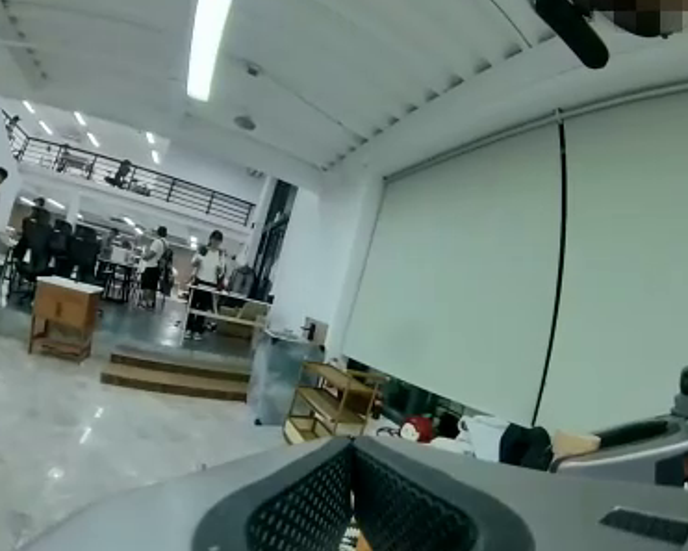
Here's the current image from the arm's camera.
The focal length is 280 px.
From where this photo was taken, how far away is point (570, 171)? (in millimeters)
About 1251 millimeters.
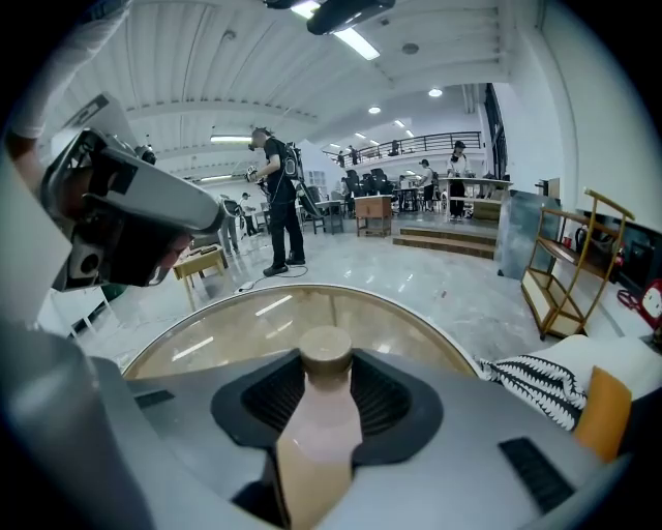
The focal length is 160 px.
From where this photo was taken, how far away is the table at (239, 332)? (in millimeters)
About 353 millimeters.
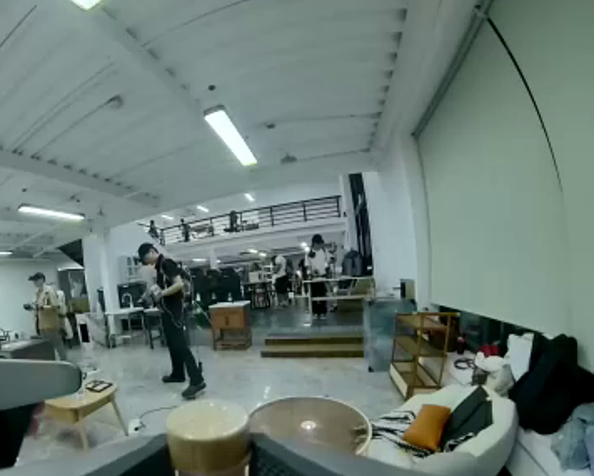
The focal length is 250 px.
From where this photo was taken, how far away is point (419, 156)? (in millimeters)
About 2882 millimeters.
